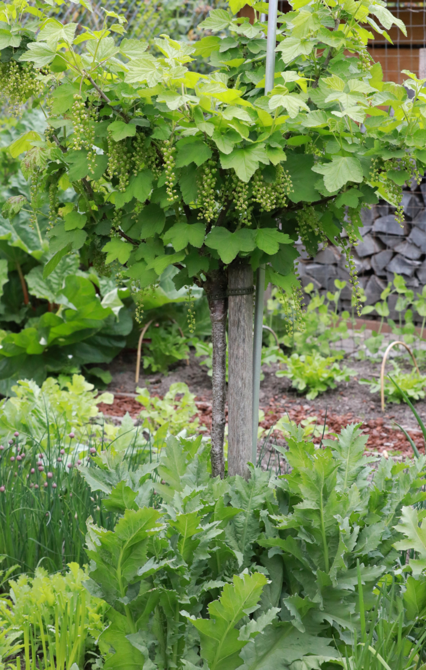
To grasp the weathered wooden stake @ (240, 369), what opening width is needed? Measured across, the weathered wooden stake @ (240, 369) comes to 0.04 metres.
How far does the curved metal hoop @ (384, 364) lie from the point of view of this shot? From the lens, the curved metal hoop @ (384, 364) is about 2.54 metres away.
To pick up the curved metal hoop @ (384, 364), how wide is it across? Width-wise, the curved metal hoop @ (384, 364) comes in at 0.11 metres.
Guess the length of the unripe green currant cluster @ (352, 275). The estimate for the length of the unripe green currant cluster @ (352, 275) is 0.12 metres.
